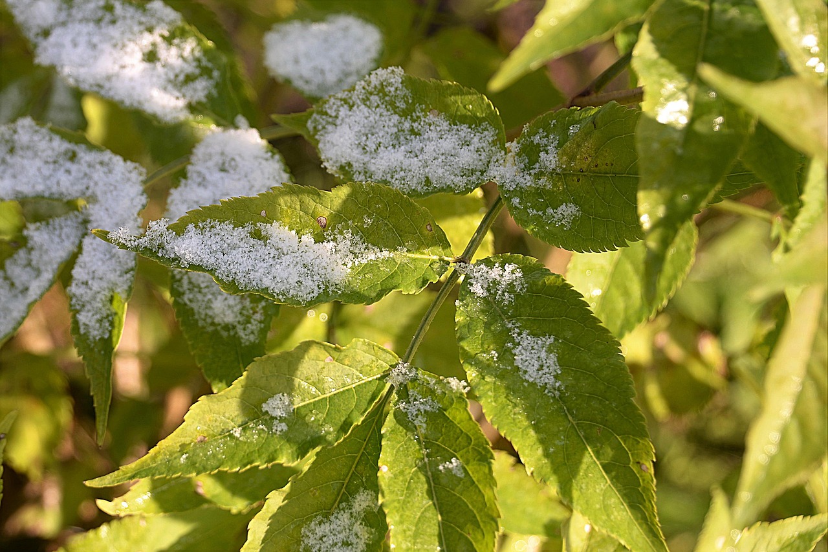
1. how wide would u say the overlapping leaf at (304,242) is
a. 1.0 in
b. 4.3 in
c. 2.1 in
a.
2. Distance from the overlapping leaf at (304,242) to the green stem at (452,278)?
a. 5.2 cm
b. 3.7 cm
b.
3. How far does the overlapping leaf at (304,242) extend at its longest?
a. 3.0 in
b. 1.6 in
a.
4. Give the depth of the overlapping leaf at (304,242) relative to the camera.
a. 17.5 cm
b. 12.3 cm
a.
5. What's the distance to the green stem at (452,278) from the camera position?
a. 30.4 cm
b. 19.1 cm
b.
